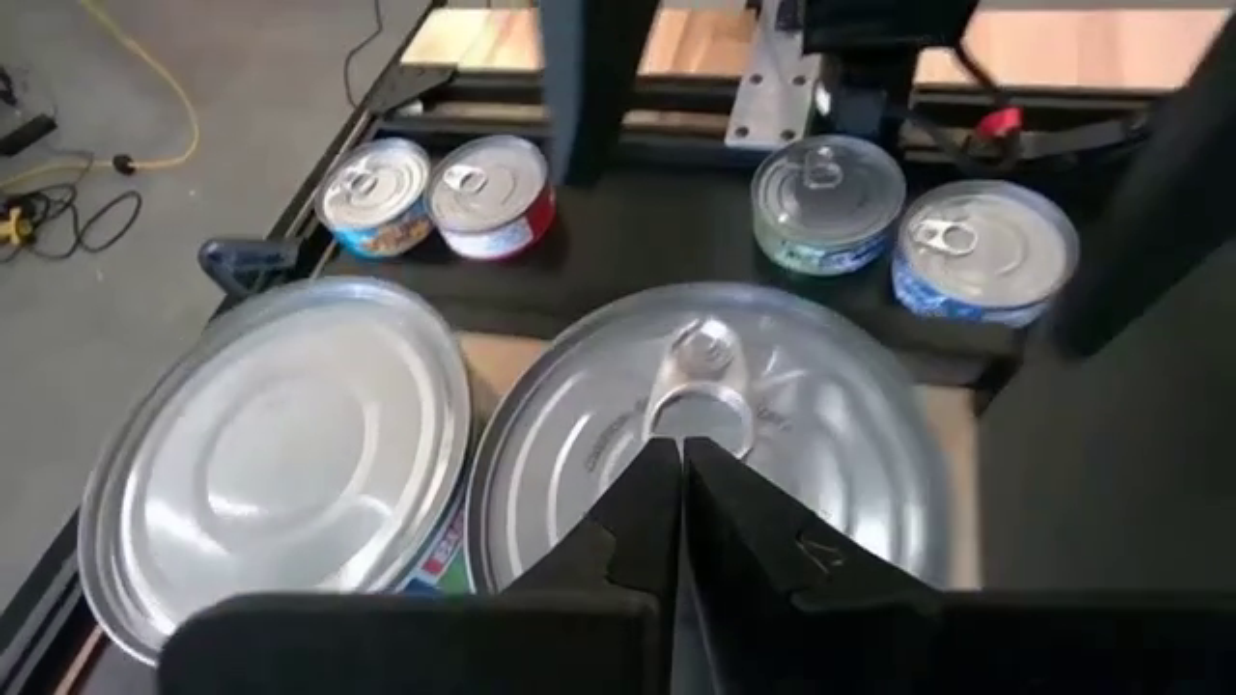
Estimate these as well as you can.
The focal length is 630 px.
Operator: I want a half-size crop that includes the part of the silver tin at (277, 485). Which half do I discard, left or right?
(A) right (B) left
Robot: (A)
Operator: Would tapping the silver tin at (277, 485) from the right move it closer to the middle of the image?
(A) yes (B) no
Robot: (B)
